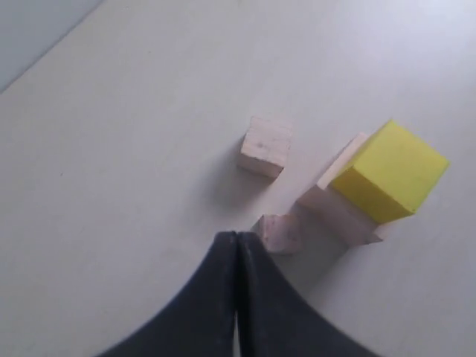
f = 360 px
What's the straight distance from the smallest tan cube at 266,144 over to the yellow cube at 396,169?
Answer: I get 13.6cm.
